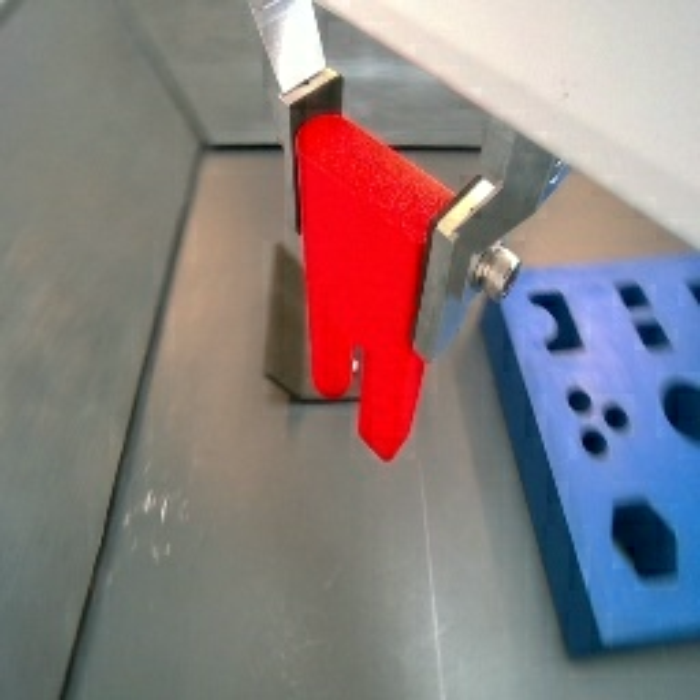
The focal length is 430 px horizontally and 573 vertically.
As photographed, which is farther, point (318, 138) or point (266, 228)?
point (266, 228)

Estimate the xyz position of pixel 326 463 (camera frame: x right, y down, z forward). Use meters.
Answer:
(-0.013, 0.070, 0.359)

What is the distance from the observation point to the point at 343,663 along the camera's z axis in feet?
0.96

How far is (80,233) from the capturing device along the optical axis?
1.278 feet

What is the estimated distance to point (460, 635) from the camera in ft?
0.98

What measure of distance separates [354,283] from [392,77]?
18.76 inches

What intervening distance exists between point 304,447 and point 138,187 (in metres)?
0.28

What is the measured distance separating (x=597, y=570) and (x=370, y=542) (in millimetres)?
152

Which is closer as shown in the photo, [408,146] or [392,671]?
[392,671]

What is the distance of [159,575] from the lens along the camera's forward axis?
31.9cm

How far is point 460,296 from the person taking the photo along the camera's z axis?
0.11 meters

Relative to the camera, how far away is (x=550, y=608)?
30.5 centimetres

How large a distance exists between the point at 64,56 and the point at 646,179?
53.6 cm

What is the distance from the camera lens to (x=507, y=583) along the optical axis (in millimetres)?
313

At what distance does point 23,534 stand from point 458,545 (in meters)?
0.31

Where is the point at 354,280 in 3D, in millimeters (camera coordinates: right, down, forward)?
(4, -18, 140)

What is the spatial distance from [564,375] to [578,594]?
12.2 centimetres

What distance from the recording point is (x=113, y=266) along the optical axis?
40.4cm

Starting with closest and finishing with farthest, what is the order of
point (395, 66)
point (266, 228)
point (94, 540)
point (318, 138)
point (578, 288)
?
point (318, 138)
point (94, 540)
point (578, 288)
point (266, 228)
point (395, 66)

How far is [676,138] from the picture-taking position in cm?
5.8

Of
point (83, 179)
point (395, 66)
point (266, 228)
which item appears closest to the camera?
point (83, 179)

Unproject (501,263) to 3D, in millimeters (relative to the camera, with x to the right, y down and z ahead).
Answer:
(39, -16, 104)

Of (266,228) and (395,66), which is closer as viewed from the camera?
(266,228)
